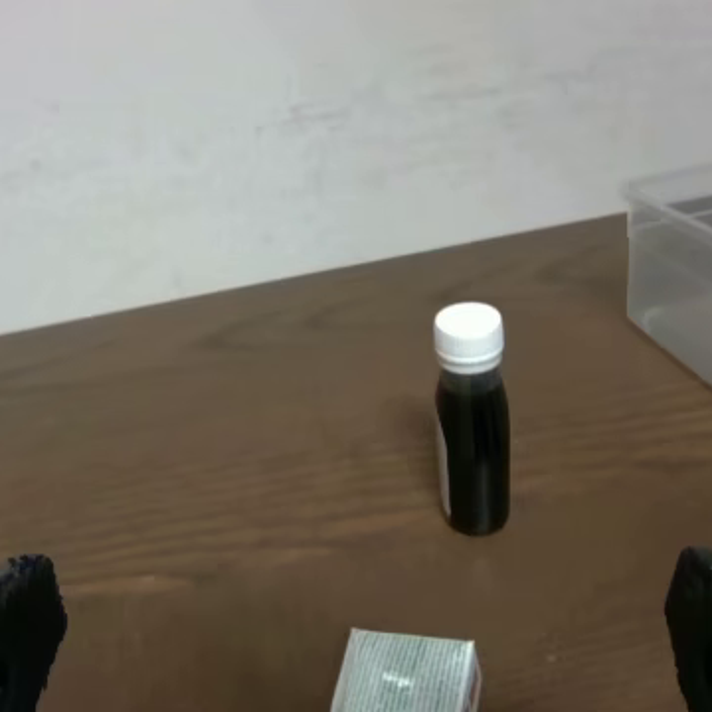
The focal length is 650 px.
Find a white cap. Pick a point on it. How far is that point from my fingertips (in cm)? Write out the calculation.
Where the fingertips would meet: pixel (342, 584), depth ~ 9.5 cm
White cap: pixel (469, 319), depth ~ 28.0 cm
Forward = object depth - fingertip depth = 28.0 - 9.5 = 18.5 cm
Right of the fingertips ~ 5.3 cm
Down from the fingertips ~ -5.0 cm
Straight-line distance = sqrt(forward**2 + right**2 + down**2) = sqrt(18.5**2 + 5.3**2 + (-5.0)**2) = 19.9 cm
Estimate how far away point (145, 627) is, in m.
0.301
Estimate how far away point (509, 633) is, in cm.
27.3
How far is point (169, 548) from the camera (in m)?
0.343
